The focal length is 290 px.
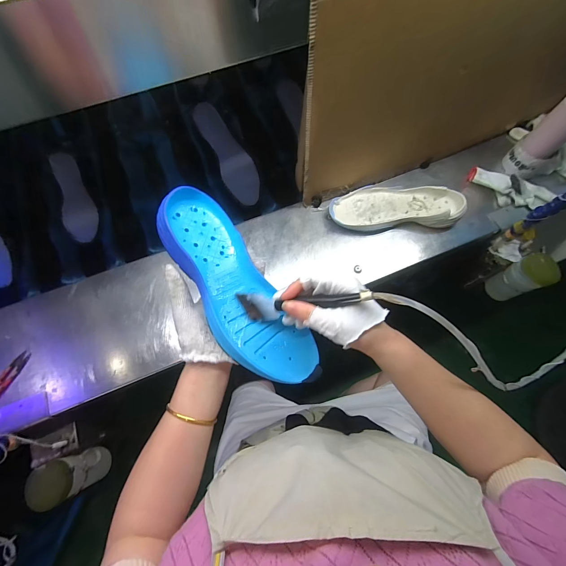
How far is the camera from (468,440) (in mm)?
306

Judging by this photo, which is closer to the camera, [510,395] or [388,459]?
[388,459]

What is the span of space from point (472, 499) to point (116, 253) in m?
0.742

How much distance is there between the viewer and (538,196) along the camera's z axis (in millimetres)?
649

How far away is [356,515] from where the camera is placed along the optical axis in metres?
0.210

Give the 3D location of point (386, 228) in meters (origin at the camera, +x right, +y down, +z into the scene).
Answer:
(0.222, -0.116, 0.615)

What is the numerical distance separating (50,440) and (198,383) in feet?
1.454

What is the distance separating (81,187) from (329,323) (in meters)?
0.703

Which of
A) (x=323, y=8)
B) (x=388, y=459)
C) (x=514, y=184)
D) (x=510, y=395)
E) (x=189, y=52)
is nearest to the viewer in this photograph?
(x=388, y=459)

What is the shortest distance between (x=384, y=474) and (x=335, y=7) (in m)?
0.475

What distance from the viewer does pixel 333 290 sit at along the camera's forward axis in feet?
1.017

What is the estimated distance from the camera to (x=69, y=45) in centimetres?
58.3

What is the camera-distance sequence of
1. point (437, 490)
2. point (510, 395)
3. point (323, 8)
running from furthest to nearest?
point (510, 395)
point (323, 8)
point (437, 490)

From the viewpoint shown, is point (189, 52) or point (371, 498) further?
point (189, 52)

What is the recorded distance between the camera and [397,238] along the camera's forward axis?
0.630 metres

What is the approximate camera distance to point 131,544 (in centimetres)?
27.0

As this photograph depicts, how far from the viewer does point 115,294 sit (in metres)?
0.585

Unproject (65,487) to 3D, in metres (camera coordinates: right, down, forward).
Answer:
(-0.395, 0.372, 0.520)

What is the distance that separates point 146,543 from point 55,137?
3.071ft

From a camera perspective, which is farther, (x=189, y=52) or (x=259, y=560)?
(x=189, y=52)

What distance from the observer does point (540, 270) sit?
2.122ft

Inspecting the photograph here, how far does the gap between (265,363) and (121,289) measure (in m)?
0.406

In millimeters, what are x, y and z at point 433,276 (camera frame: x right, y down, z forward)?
(581, -25, 1102)
